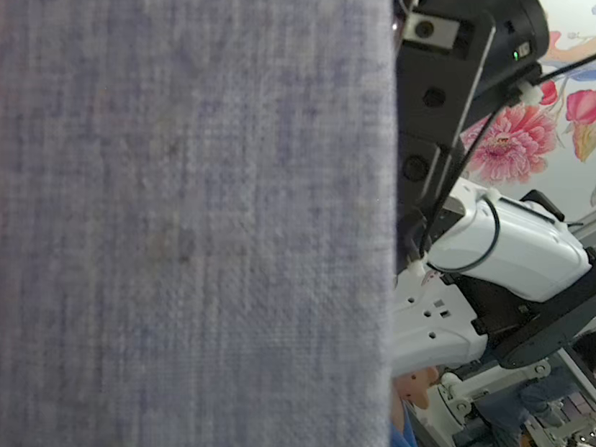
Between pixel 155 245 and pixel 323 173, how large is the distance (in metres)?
0.025

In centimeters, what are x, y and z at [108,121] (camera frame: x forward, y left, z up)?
(6.0, 2.5, 1.3)

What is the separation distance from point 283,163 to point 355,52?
0.056ft

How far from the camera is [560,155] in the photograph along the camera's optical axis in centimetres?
76.0

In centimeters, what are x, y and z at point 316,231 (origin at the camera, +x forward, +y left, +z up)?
(7.0, -0.2, -0.1)

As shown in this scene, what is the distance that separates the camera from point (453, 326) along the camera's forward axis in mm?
456

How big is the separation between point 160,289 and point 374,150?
0.035 meters

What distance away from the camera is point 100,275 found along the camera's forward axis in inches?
2.45

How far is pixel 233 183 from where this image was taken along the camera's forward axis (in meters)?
0.065

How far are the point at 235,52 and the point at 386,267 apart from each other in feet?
0.119

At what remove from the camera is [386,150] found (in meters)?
0.074

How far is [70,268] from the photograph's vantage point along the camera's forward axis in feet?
0.202

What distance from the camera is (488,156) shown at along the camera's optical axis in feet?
2.479

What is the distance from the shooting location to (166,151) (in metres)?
0.062

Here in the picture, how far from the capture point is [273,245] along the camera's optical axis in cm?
6.8

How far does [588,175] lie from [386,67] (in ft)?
2.598

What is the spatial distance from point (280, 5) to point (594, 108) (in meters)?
0.778

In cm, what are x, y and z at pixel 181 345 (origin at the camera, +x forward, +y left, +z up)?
(6.6, 1.6, -1.6)
